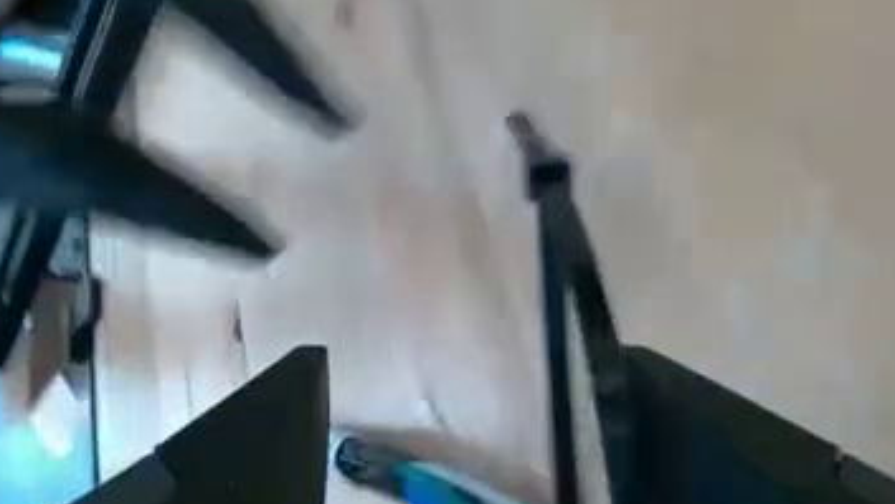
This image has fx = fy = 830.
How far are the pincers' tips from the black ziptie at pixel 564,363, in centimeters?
Around 4.8 centimeters, I'd say.
